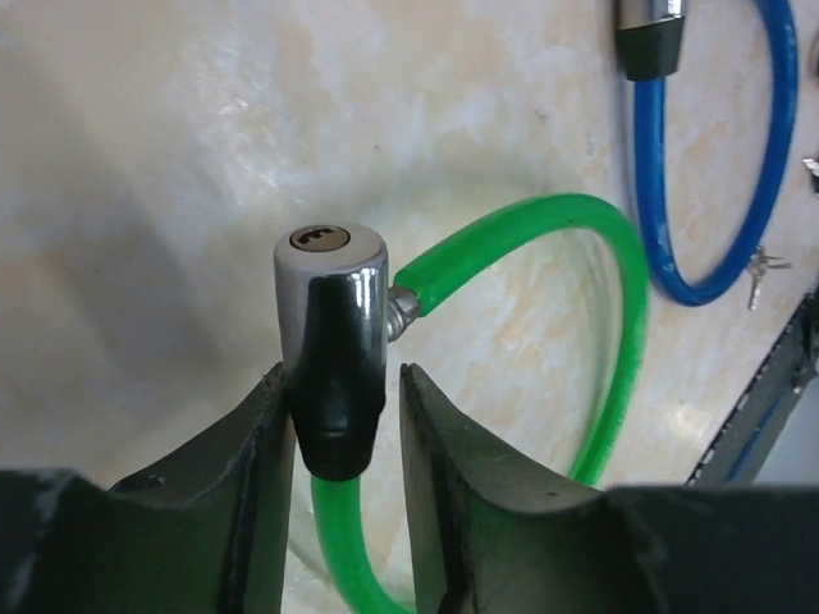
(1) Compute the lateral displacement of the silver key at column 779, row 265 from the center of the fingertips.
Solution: 33.5 centimeters right
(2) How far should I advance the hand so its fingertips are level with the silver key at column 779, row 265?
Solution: 21.9 centimeters
